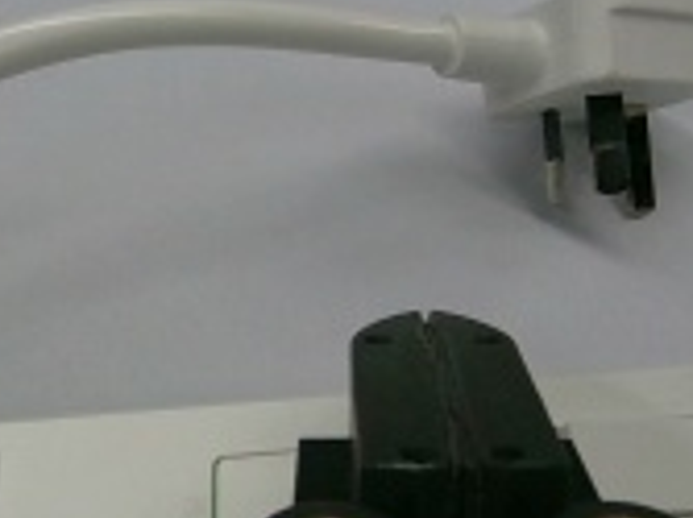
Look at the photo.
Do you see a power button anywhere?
No.

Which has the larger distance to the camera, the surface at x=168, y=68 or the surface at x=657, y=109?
surface at x=168, y=68

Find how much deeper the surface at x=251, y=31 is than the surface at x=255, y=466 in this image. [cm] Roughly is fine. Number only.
2

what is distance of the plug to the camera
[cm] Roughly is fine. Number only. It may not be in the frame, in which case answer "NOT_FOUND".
15

